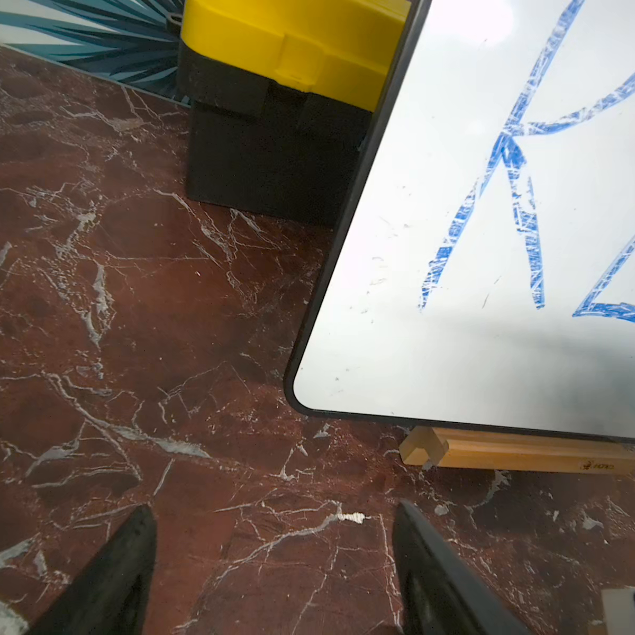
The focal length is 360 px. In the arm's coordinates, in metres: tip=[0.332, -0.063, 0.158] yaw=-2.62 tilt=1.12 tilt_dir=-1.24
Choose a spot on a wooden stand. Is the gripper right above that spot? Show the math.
Wooden stand: at (455, 448)
Spot straight below the gripper: (185, 553)
Offset right in the image ~ 0.155 m
Offset up in the image ~ 0.053 m
Image right, in the arm's axes = (cos(yaw), sin(yaw)) = (cos(-2.62), sin(-2.62)) = (-0.867, -0.498)
Image up, in the arm's axes = (-sin(yaw), cos(yaw)) = (0.498, -0.867)
Move = offset right * image right + offset up * image up = 0.155 * (-0.867, -0.498) + 0.053 * (0.498, -0.867) = (-0.108, -0.123) m
Target = tip + move = (0.332, -0.063) + (-0.108, -0.123) = (0.224, -0.186) m
Length of the move = sqrt((-0.108)**2 + (-0.123)**2) = 0.164 m
Lined up (within 0.02 m)? 0.164 >= 0.02, so no
